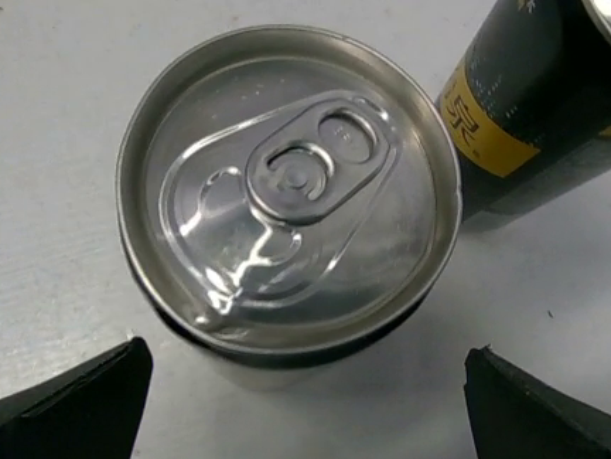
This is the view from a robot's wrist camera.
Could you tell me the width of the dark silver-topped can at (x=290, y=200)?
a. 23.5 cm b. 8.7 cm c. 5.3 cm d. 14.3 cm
c

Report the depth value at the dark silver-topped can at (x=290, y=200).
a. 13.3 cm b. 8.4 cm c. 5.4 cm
b

